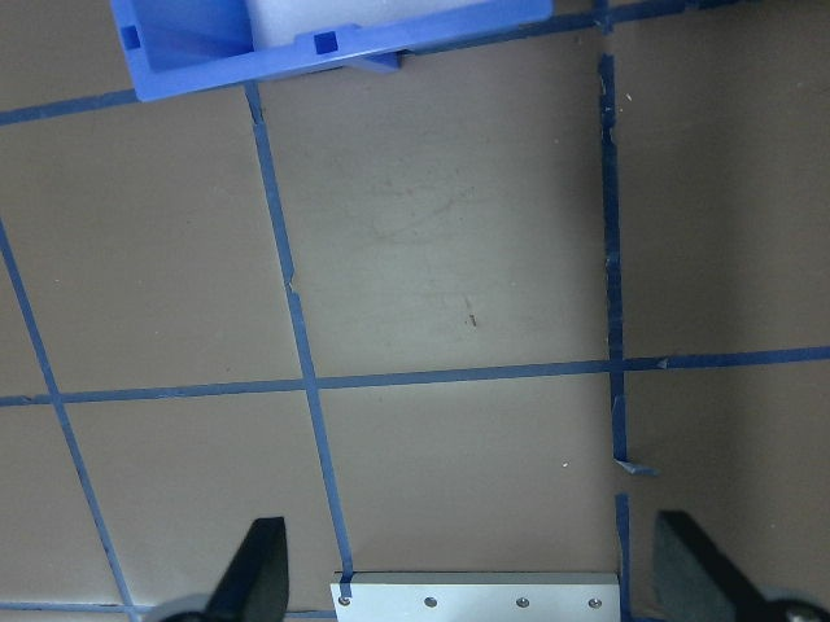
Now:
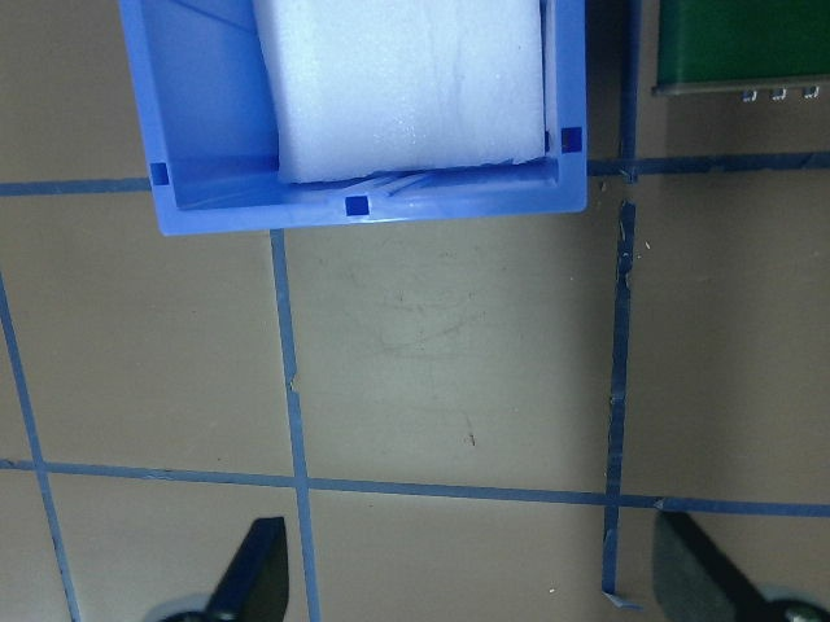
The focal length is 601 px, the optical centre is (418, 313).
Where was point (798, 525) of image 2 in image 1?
[802, 371]
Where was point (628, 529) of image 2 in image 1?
[634, 394]
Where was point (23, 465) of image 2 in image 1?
[41, 399]
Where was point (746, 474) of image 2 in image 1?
[747, 324]
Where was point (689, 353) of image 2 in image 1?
[679, 205]
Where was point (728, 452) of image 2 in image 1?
[727, 304]
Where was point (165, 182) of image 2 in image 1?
[136, 45]
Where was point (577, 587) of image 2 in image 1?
[590, 459]
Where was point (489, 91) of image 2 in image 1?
out of view
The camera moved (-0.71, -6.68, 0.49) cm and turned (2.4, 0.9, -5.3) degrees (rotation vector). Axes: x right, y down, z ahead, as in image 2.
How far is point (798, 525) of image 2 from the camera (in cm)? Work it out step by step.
Match in image 1: (802, 371)
Lens distortion: small
Corrected for the turn = (802, 371) rotated by (-2.4, -0.9, 5.3) degrees = (783, 431)
Shift in y = 431 − 525 = -94 px
Pixels from centre = 431 − 313 = 118 px
Depth = (focal length × move down − pixels from centre × move ahead) / shift = (601 × (-6.68) − 118 × 0.49) / (-94) = (-4014.68 − 57.82) / (-94) = -4072.5 / (-94) = 43.3 cm
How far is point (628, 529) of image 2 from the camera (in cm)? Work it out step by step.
Match in image 1: (634, 394)
Lens distortion: small
Corrected for the turn = (634, 394) rotated by (-2.4, -0.9, 5.3) degrees = (615, 439)
Shift in y = 439 − 529 = -90 px
Pixels from centre = 439 − 313 = 126 px
Depth = (focal length × move down − pixels from centre × move ahead) / shift = (601 × (-6.68) − 126 × 0.49) / (-90) = (-4014.68 − 61.74) / (-90) = -4076.42 / (-90) = 45.3 cm
